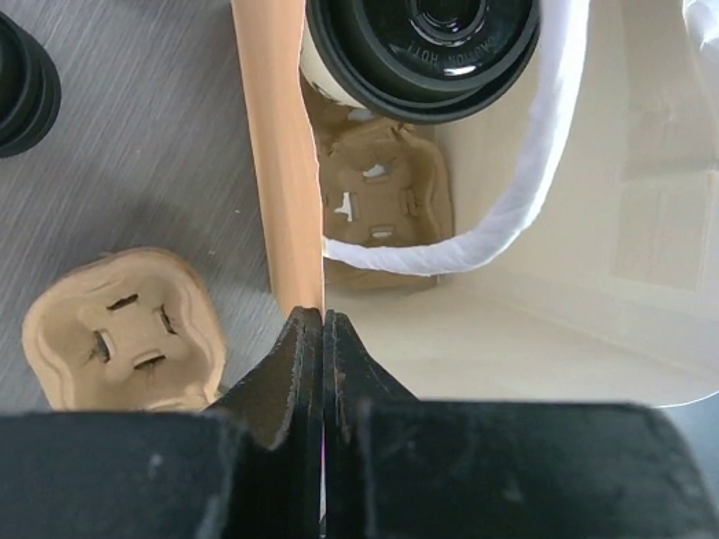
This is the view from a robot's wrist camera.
What's the additional depth of the bag at (634, 249) compared with the surface at (106, 534) in inches? -> 8.5
Depth of the pulp carrier at (380, 187) from the viewer in inches? -> 15.3
i need the depth for the surface at (436, 139)
Use inches. -> 15.1
Estimate the distance that separates the pulp carrier at (380, 187) and the surface at (150, 231). Use inches. -> 6.5
How much farther from the camera is the surface at (180, 393) than the surface at (705, 118) in inches? -> 4.5
What distance separates the surface at (150, 231) from the camera in inches? -> 14.5
The surface at (85, 7): less than 20 inches from camera? Return a boolean. -> True
